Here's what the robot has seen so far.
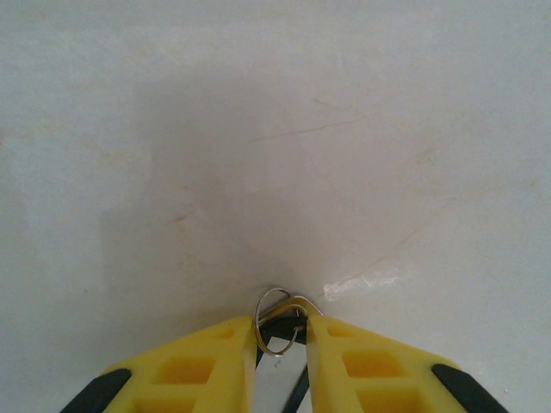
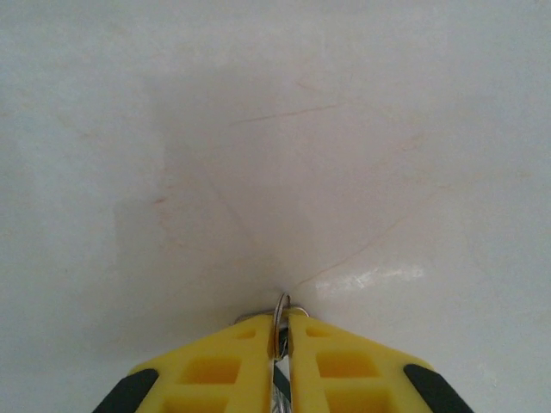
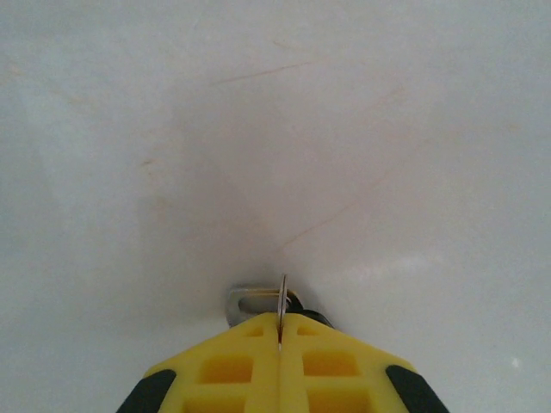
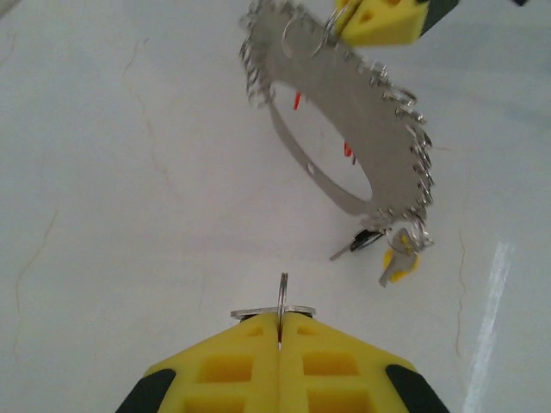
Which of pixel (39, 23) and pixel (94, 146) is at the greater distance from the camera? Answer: pixel (39, 23)
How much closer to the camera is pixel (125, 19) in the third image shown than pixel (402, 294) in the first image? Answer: 2.6 cm
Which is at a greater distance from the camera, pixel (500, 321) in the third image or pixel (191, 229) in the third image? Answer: pixel (500, 321) in the third image
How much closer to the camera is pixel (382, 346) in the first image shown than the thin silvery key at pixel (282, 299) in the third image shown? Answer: 2.6 cm
